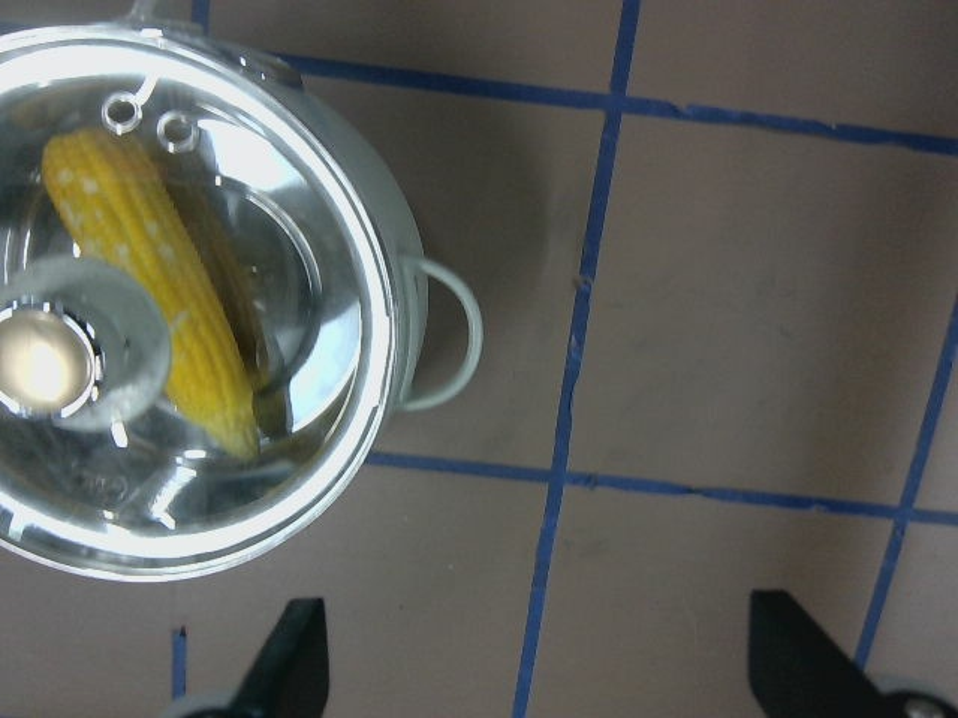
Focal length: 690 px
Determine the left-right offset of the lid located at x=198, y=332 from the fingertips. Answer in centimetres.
15.4 centimetres to the left
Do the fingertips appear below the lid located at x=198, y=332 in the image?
yes
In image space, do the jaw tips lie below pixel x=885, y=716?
no
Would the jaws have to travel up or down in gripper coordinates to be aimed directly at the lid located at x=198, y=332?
up
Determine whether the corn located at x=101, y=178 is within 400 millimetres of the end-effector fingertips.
yes
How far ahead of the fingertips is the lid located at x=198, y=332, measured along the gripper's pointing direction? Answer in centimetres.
19.0 centimetres
